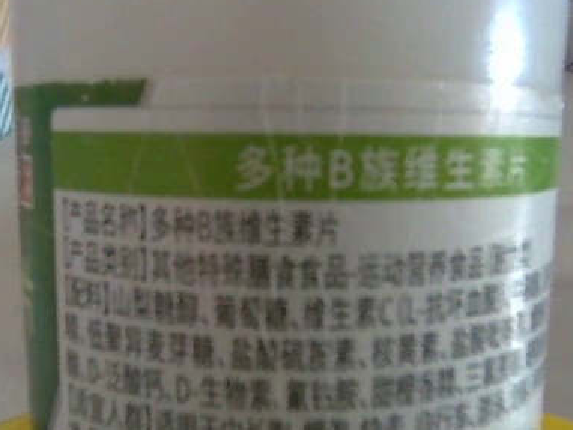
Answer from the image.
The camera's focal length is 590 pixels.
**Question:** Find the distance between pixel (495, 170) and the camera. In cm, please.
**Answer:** around 5.0 centimetres

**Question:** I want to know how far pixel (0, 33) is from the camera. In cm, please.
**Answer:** around 54.9 centimetres

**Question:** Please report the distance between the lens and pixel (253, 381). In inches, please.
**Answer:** around 1.8 inches

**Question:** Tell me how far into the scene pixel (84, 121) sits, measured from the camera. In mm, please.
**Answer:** around 49 millimetres

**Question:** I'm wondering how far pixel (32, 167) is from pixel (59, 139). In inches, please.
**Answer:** around 0.2 inches

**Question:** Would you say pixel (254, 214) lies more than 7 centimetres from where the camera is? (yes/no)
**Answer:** no

